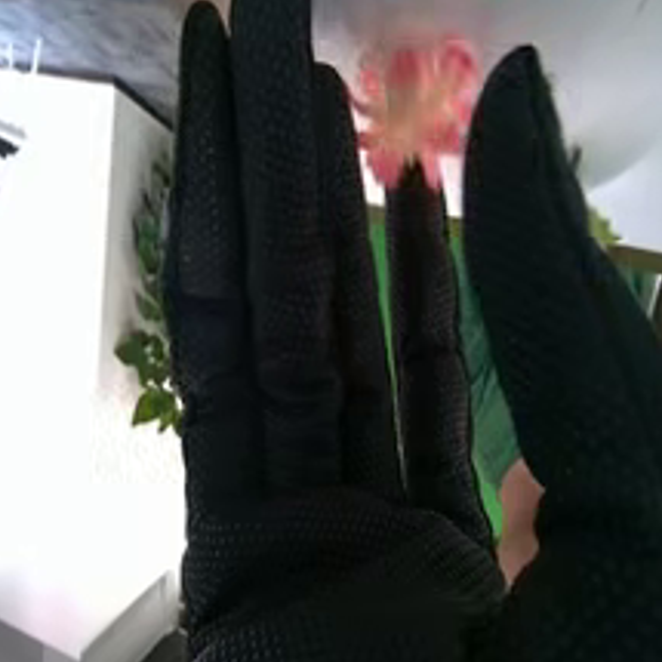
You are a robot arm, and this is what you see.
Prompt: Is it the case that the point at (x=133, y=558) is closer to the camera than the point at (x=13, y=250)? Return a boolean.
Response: false

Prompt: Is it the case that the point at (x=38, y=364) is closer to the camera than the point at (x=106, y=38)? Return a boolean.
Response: false

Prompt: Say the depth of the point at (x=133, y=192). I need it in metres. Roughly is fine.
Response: about 2.5 m

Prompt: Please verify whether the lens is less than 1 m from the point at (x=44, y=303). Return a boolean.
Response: false

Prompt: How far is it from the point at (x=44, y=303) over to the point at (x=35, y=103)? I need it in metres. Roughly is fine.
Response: about 0.8 m

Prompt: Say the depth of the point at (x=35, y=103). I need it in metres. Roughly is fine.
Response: about 2.4 m

